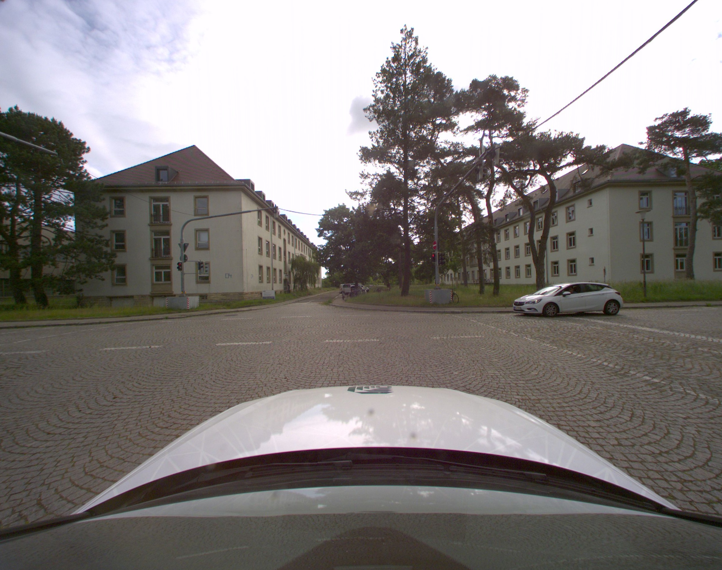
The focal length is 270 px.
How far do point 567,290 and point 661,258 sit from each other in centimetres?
3041

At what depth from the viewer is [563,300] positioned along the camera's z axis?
1142cm

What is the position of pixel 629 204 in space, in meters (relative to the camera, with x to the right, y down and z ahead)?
(29.09, -8.58, 29.85)

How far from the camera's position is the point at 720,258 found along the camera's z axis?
30585 mm

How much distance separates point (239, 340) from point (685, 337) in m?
11.9

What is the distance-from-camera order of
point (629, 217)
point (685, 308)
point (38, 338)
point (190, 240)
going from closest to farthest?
point (38, 338)
point (685, 308)
point (190, 240)
point (629, 217)

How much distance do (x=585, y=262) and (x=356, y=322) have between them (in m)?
35.7

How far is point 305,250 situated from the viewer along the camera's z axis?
63.8m

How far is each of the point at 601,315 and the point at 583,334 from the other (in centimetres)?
547

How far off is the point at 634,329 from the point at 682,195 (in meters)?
37.0

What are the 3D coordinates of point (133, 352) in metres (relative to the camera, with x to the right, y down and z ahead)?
(-5.87, 1.72, 6.81)

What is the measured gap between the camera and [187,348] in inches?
275

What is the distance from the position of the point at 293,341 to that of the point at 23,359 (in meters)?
6.27

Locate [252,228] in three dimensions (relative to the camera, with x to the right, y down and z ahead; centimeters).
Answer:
(-1308, -628, 3115)

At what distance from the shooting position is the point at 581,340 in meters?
7.01

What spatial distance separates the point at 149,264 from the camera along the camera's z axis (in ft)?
91.1

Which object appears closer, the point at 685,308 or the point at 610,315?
the point at 610,315

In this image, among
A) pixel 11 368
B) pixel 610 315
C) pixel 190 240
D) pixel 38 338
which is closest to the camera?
pixel 11 368

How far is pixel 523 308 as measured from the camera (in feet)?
40.2

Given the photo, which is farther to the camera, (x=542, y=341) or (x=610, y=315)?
(x=610, y=315)

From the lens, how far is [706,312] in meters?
11.3

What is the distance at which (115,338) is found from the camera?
894cm

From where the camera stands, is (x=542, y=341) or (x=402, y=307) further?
(x=402, y=307)
